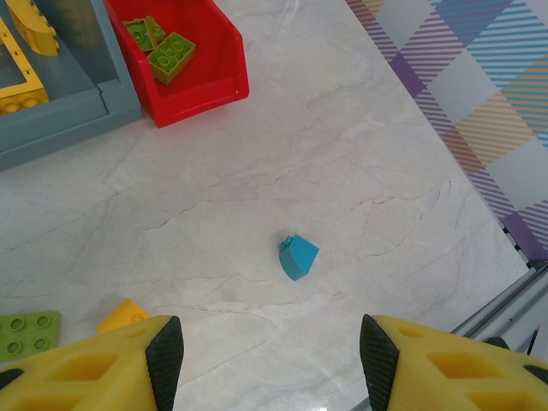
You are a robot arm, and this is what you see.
<question>Which way does the grey bin at (86,80) travel if it's shoved outward, away from the photo's middle, right or left?
(A) left
(B) right</question>
<answer>A</answer>
<question>If the yellow lego at (32,26) were pushed directly away from the blue lego at (297,252), would it move to the right or left in the image?
(A) right
(B) left</question>
<answer>B</answer>
<question>To slide the grey bin at (86,80) toward the centre of the photo, which side of it should I push, right or left?
(A) left
(B) right</question>
<answer>A</answer>
<question>Which way should the wrist camera pan, right or left, to push the yellow lego at (32,26) out of the image soonest?
(A) right
(B) left</question>
<answer>A</answer>
<question>After rotating the image 180 degrees, would the yellow lego at (32,26) be shown lower than the blue lego at (297,252)?
(A) no
(B) yes</question>
<answer>B</answer>
<question>If you push the green lego at (174,53) sideways from its left side, as seen from the camera, does it move toward the gripper or away from the gripper?
(A) toward the gripper
(B) away from the gripper</question>
<answer>A</answer>
